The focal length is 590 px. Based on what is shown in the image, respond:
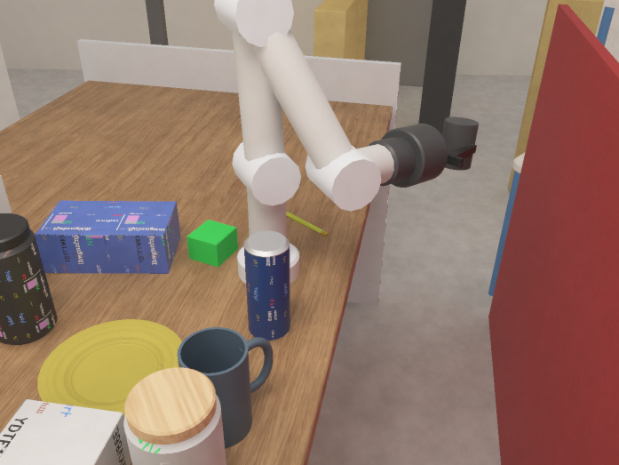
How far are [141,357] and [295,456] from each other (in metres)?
0.23

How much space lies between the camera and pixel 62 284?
829mm

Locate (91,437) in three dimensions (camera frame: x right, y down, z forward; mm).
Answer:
(-194, 183, 527)

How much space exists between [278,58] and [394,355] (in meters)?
1.14

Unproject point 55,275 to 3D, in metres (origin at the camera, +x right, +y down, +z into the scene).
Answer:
(-0.363, 0.061, 0.848)

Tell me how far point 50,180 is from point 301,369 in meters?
0.68

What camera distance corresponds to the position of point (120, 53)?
155.3cm

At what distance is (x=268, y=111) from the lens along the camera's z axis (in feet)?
2.31

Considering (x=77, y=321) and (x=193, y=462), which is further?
(x=77, y=321)

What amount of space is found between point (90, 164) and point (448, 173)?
1.79 meters

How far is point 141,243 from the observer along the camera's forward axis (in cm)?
82.6

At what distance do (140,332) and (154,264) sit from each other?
0.455 ft

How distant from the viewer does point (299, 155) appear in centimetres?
121.4

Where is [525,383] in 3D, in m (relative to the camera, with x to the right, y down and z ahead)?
(0.437, 0.305, 1.180)

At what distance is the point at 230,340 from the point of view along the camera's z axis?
23.66 inches

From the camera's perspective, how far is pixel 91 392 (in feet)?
2.15

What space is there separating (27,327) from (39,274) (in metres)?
0.07

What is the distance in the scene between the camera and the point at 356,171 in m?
0.69

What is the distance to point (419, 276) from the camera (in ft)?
6.38
